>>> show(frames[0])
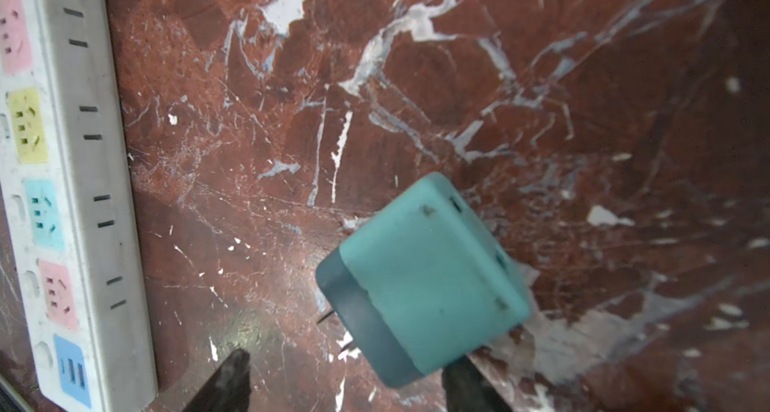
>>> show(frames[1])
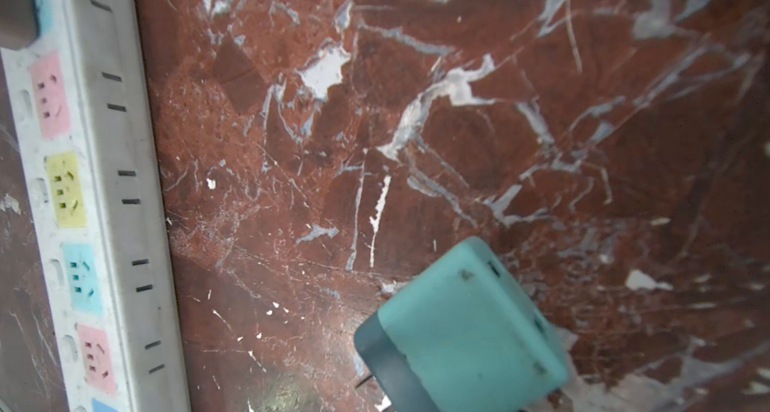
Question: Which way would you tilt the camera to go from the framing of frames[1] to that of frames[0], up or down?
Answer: down

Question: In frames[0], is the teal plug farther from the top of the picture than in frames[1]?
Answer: no

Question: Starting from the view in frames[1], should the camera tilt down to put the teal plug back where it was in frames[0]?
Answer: yes

